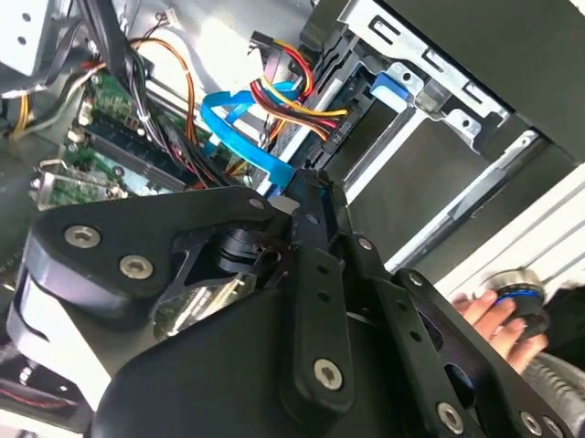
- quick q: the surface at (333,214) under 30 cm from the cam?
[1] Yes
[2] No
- 1
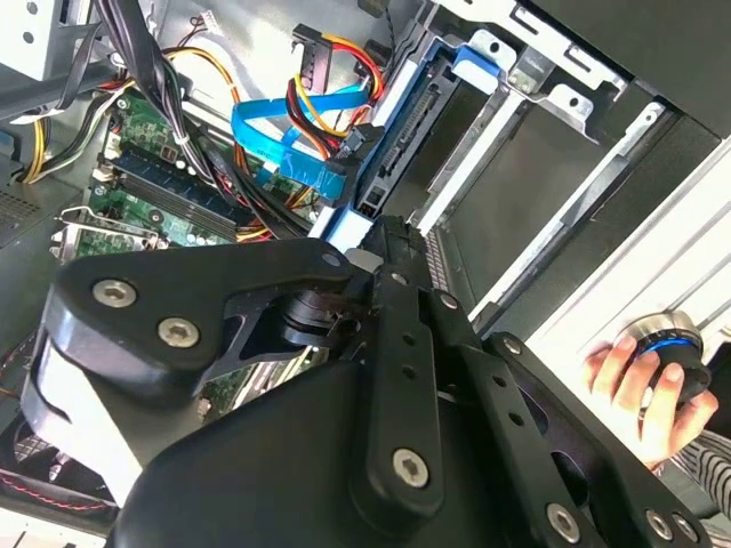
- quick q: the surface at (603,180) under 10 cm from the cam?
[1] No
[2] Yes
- 1
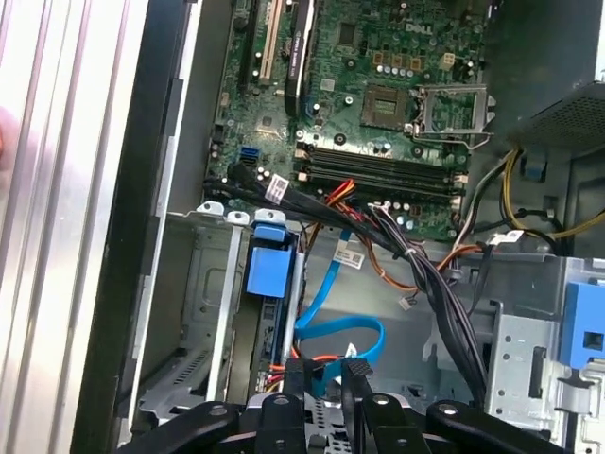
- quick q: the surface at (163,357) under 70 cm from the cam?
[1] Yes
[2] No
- 1
